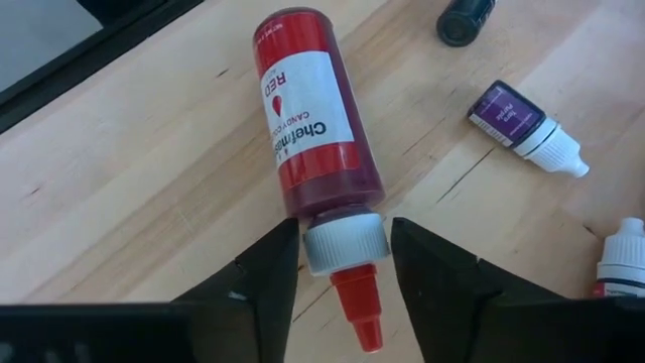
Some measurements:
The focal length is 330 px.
- alignment offset from the tool axis to the red food coloring bottle at (328,172) (millimeters; use signs: + is right and up): (-8, 22)
- measured depth of the small dark food coloring bottle at (502,112) (millimeters): 128
- the small dark food coloring bottle at (502,112) horizontal side vs hand: right
